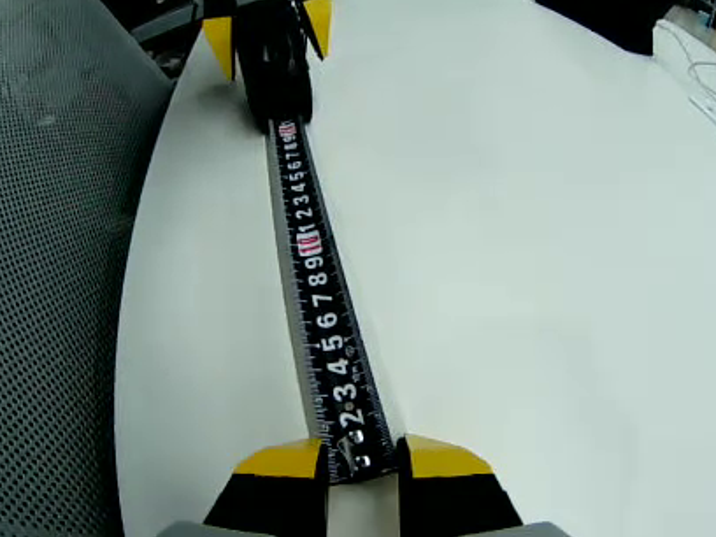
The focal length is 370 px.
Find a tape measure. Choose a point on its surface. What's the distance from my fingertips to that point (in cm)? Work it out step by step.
Where the fingertips would meet: pixel (364, 437), depth ≈ 12.5 cm
Tape measure: pixel (336, 379), depth ≈ 13.0 cm
Forward = object depth − fingertip depth = 13.0 − 12.5 = 0.5 cm
Right of the fingertips ≈ -1.0 cm
Down from the fingertips ≈ -2.1 cm
Straight-line distance = √(forward² + right² + down²) = √(0.5² + (-1.0)² + (-2.1)²) = 2.4 cm
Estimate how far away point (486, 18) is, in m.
0.39
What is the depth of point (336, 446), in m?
0.11
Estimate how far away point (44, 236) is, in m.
0.15
